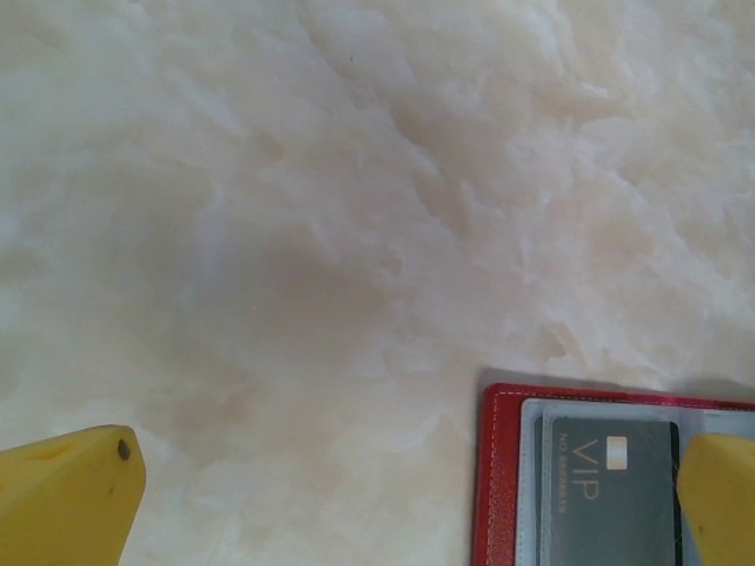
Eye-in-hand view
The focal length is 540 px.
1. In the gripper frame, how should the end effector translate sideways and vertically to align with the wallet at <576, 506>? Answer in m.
0.056 m right and 0.083 m down
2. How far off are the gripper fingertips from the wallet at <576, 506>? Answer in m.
0.116 m
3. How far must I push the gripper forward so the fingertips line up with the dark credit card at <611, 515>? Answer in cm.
5.9 cm
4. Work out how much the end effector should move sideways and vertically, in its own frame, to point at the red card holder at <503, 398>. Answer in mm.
32 mm right and 53 mm down
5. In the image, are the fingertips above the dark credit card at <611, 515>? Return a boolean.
true
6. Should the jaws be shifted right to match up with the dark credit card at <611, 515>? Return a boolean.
true
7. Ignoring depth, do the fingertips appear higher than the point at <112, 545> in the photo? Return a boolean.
true
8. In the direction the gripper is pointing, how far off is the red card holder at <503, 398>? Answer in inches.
3.0 in
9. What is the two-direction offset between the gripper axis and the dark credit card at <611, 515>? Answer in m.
0.069 m right and 0.088 m down
